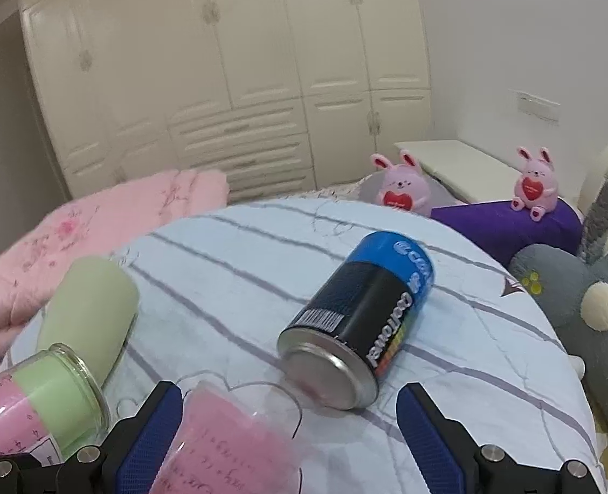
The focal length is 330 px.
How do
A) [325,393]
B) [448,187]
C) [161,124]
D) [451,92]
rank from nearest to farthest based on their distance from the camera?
[325,393]
[448,187]
[451,92]
[161,124]

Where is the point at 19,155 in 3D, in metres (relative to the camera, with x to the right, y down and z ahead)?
(-2.630, -1.021, 2.206)

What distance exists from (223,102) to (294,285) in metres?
1.781

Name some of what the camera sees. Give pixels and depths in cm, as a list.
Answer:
- round table [482,363]: 18.9 cm

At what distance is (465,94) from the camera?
1.467 meters

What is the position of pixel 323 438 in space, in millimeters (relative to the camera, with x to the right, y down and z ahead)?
(12, 107, 164)

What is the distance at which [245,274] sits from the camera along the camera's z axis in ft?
1.055

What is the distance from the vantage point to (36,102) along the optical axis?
2.342 metres

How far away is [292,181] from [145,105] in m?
1.035

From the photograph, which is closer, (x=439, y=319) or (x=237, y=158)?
(x=439, y=319)

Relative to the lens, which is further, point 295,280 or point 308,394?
point 295,280

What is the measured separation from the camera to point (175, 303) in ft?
0.969

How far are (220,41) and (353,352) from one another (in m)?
1.952

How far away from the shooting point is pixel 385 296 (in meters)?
0.181

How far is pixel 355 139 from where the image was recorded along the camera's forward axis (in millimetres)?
1959

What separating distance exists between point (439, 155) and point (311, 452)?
1482 millimetres

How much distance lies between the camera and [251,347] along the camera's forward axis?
23.6 cm

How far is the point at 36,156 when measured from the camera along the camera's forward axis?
2474 millimetres
